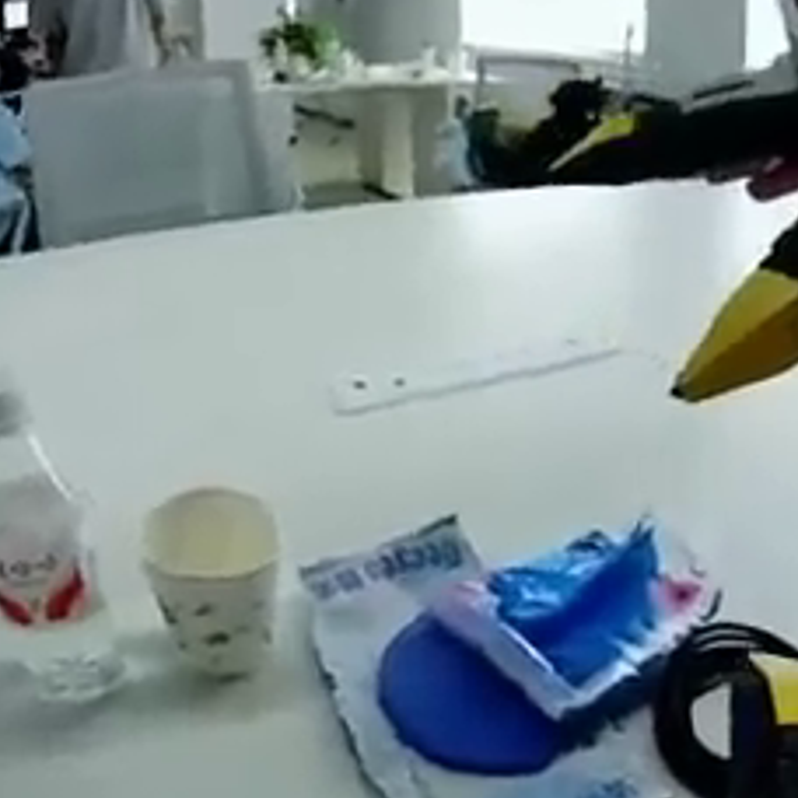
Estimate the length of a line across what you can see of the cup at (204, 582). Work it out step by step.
Real span ≈ 5.7 cm
Edges: (152, 582), (274, 582)
Span in pixels = 274 - 152 = 122 px
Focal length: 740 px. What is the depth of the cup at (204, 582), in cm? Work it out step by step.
Distance = focal length * real span / span in pixels = 740 * 5.7 / 122 = 34.6 cm
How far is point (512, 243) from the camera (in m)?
0.990
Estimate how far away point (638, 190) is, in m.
1.260
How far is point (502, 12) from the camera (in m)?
3.856
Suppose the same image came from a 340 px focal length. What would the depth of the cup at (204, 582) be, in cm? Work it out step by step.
Distance = focal length * real span / span in pixels = 340 * 5.7 / 122 = 15.9 cm
